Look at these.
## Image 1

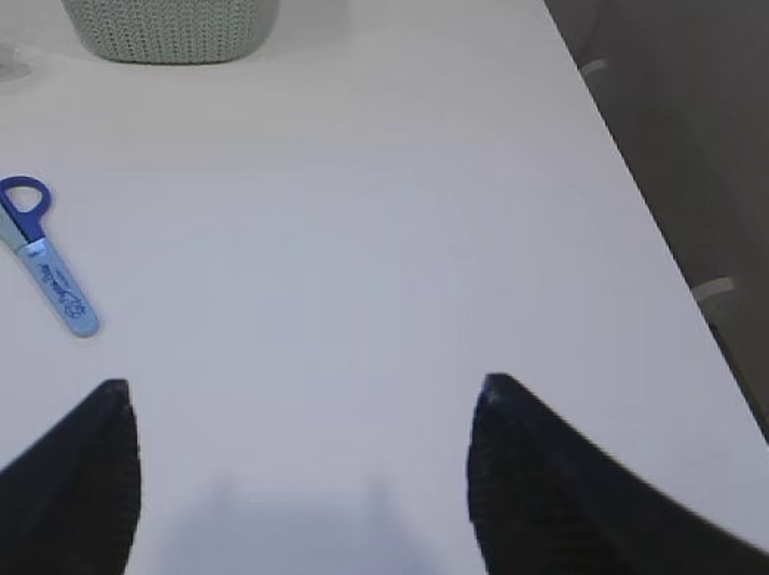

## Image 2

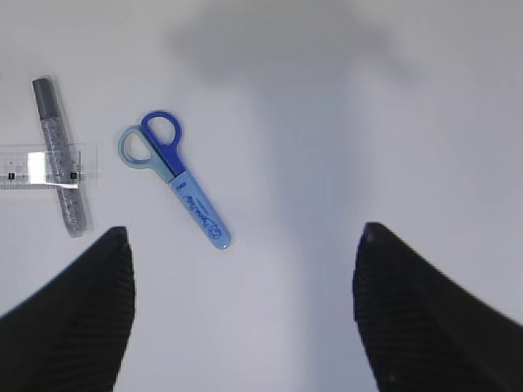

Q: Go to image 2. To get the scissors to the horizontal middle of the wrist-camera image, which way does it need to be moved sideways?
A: Right.
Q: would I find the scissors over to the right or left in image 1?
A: Left.
